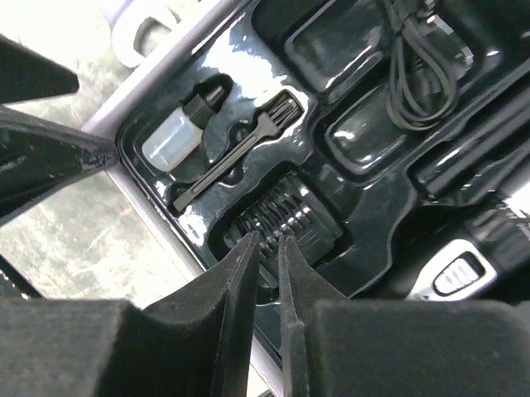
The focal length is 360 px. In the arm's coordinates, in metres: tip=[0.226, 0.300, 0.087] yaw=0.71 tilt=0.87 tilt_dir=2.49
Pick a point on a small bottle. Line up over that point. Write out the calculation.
Small bottle: at (173, 140)
Going straight down, the gripper lands at: (283, 233)
Error right in the picture: about -0.056 m
Error up in the picture: about 0.047 m
Picture right, in the arm's axes = (cos(yaw), sin(yaw)) = (cos(0.71), sin(0.71)) = (0.758, 0.652)
Picture up, in the arm's axes = (-sin(yaw), cos(yaw)) = (-0.652, 0.758)
Move = error right * picture right + error up * picture up = -0.056 * (0.758, 0.652) + 0.047 * (-0.652, 0.758) = (-0.073, -0.001) m
New position = tip + move = (0.226, 0.300) + (-0.073, -0.001) = (0.153, 0.299) m
Length of the move = sqrt((-0.073)^2 + (-0.001)^2) = 0.073 m
Already lined up (within 0.02 m)? 0.073 >= 0.02, so no
